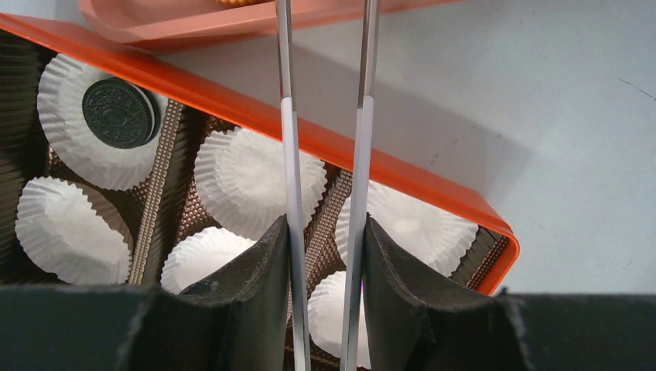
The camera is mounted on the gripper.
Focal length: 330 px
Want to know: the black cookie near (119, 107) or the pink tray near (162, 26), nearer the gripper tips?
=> The pink tray.
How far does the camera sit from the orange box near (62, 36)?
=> 0.174 m.
